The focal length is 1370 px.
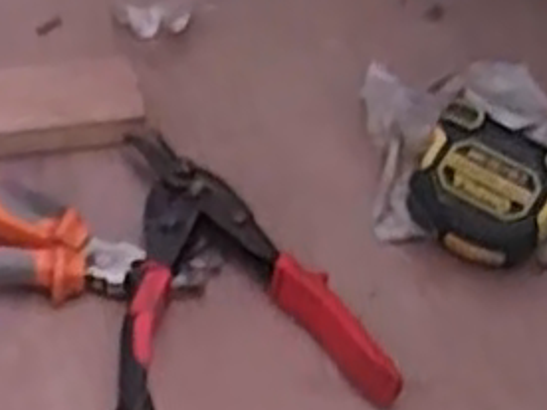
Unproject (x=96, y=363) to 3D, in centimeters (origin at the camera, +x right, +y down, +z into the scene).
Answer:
(-9.0, 8.0, 68.8)

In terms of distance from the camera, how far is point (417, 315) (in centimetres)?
74.4

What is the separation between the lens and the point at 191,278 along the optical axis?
0.740 metres

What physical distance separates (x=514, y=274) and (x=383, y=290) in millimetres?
72

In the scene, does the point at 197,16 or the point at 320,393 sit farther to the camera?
the point at 197,16

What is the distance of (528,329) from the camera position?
2.415ft

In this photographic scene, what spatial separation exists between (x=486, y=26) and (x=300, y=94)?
0.162 m

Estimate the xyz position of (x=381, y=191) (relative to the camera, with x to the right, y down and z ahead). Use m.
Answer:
(0.063, -0.008, 0.799)

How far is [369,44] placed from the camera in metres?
0.895

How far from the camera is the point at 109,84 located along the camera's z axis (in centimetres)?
83.3

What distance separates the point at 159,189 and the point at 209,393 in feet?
0.450

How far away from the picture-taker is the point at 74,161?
0.810 m

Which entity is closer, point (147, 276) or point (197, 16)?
point (147, 276)

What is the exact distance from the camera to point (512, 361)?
720mm

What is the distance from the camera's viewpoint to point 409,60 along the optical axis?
0.892 meters

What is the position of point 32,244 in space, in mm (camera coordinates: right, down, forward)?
(-129, 21, 726)

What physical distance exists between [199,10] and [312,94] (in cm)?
11.7

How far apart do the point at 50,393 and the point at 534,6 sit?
0.460m

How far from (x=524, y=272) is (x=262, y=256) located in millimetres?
145

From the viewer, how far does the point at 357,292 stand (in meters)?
0.753
